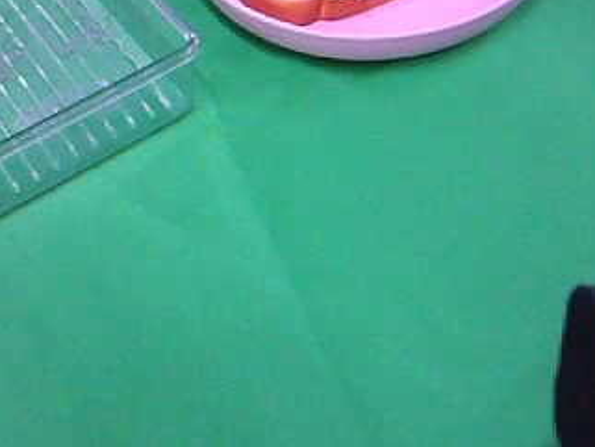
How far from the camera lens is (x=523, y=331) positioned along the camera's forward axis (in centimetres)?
39.8

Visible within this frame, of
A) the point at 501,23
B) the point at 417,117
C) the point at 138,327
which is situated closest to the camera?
the point at 138,327

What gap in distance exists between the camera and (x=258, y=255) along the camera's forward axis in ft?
1.37

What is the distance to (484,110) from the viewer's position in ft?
1.52

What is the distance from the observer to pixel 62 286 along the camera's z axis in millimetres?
410

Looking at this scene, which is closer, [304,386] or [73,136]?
[304,386]

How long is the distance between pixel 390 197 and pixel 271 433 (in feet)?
0.41

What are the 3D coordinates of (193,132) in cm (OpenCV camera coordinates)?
(-5.2, -4.6, 45.8)

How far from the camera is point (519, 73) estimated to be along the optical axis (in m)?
0.48

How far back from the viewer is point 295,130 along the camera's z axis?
1.503 ft

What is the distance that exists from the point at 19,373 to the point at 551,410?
0.708 ft

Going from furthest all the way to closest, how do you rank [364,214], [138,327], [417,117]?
[417,117] > [364,214] > [138,327]

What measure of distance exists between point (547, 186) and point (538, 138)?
29mm

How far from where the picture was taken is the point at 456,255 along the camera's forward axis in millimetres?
418

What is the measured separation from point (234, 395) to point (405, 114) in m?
0.17

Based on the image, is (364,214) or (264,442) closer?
(264,442)

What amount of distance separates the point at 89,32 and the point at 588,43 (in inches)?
10.59

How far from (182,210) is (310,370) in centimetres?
9.9

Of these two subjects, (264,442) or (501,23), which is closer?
(264,442)

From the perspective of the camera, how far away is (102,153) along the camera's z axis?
1.457 ft

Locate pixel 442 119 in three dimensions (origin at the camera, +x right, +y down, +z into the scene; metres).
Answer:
(0.072, -0.052, 0.461)

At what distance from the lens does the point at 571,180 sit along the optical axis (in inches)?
17.32

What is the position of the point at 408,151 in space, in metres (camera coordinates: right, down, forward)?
(0.054, -0.035, 0.451)
